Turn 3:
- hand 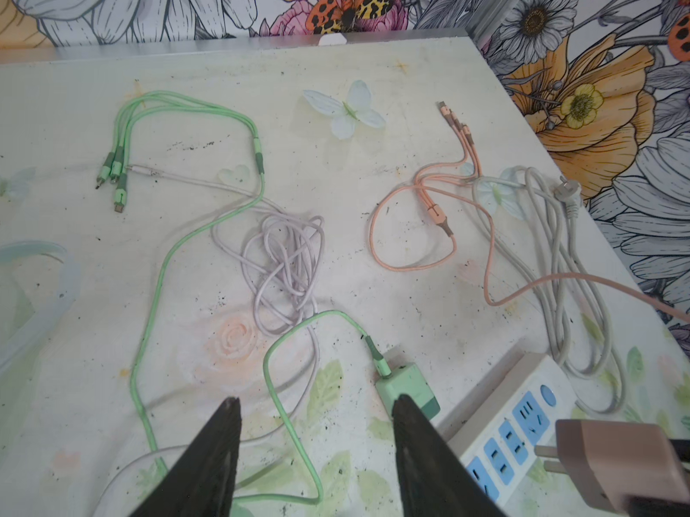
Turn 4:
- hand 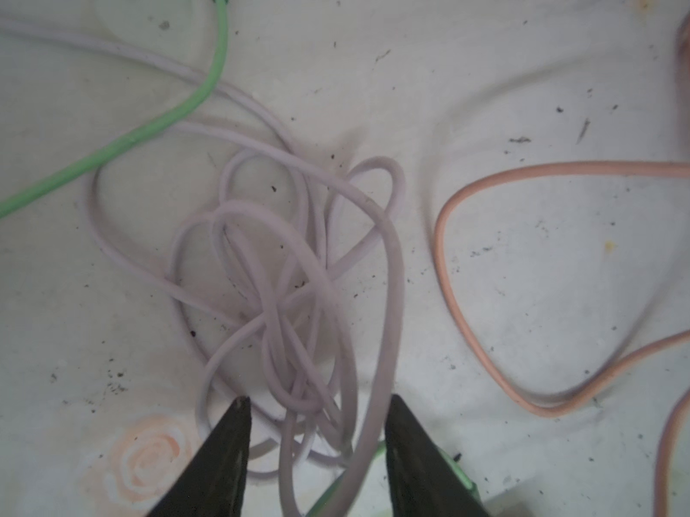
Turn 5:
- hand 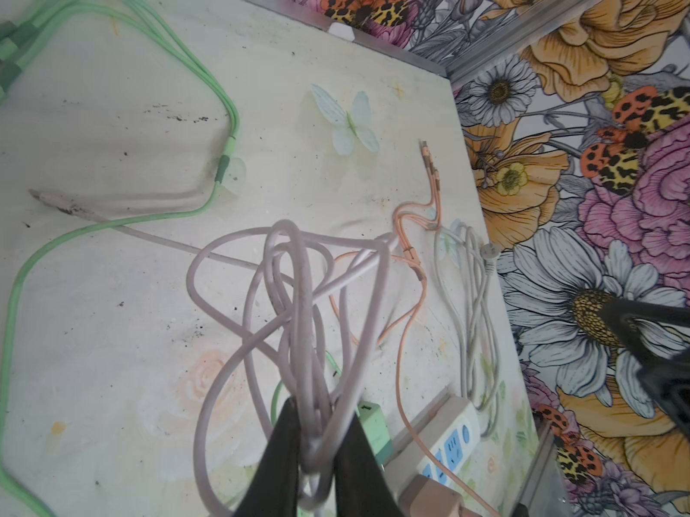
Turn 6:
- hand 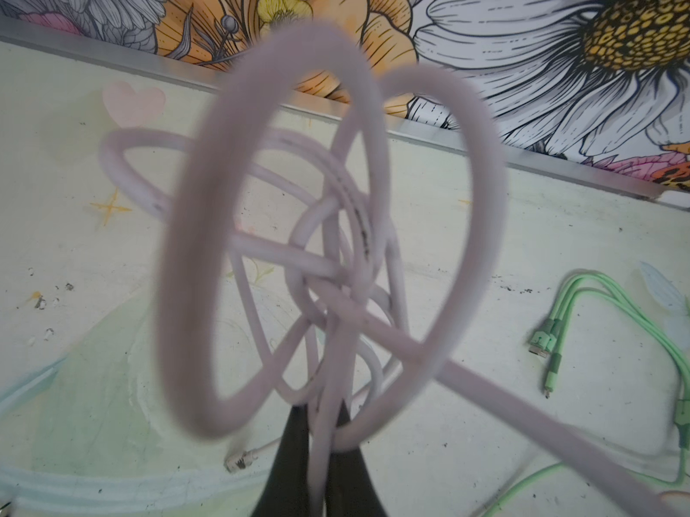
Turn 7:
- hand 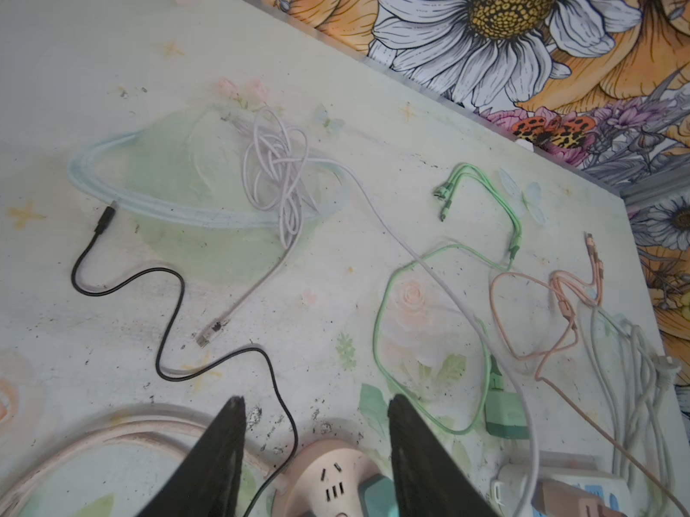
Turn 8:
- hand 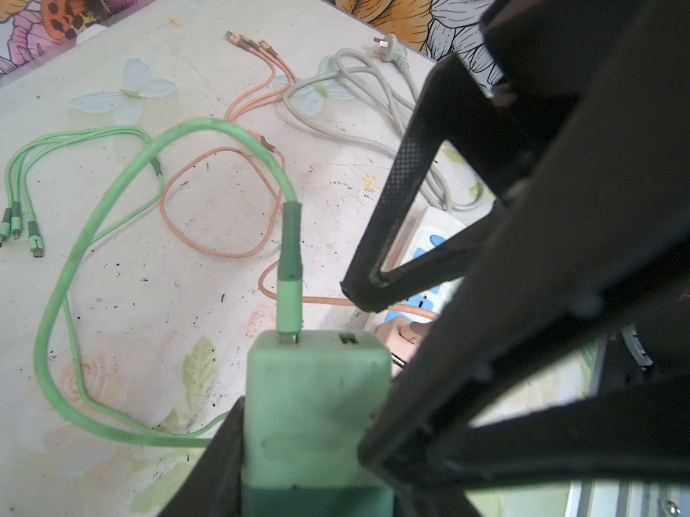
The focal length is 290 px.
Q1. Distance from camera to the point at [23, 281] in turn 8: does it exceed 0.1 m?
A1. Yep

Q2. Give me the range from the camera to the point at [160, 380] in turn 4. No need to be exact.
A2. Around 0.11 m

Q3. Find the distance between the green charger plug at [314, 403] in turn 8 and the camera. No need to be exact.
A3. Around 0.07 m

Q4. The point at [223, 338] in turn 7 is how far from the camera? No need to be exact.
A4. Around 0.26 m

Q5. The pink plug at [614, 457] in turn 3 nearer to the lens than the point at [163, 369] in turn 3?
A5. Yep

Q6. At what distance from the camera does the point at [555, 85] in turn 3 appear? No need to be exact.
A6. Around 0.55 m

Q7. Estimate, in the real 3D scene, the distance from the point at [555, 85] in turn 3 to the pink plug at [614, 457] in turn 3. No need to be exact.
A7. Around 0.60 m

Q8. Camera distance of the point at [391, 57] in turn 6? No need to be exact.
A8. Around 0.27 m

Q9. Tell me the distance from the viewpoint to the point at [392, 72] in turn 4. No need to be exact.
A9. Around 0.12 m

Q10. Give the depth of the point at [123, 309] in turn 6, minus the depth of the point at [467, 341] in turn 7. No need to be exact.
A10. -0.19 m

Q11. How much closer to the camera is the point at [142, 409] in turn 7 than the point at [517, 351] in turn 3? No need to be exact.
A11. 0.15 m

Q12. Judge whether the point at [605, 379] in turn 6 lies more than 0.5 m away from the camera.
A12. Nope

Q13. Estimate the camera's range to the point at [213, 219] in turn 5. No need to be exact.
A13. Around 0.23 m

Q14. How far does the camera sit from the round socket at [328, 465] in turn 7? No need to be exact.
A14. Around 0.24 m

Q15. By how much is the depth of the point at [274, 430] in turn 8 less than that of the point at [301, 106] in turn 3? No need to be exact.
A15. 0.30 m

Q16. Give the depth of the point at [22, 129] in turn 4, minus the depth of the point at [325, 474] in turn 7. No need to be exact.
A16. -0.15 m

